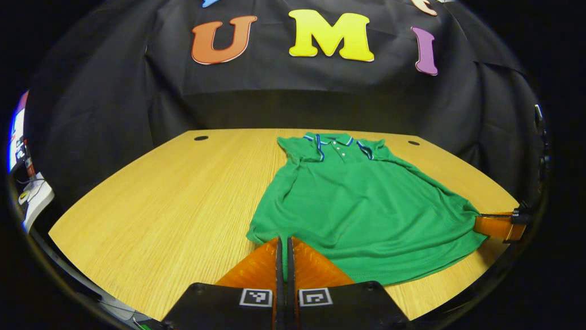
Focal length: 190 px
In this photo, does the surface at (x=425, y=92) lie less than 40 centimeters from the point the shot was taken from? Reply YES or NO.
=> NO
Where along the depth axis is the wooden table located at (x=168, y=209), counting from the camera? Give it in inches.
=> 9.2 inches
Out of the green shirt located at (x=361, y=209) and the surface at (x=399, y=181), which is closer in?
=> the green shirt located at (x=361, y=209)
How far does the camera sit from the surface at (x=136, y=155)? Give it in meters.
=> 0.602 meters
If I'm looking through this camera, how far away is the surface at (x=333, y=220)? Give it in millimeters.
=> 232 millimeters
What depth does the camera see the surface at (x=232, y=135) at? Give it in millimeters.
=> 612 millimeters
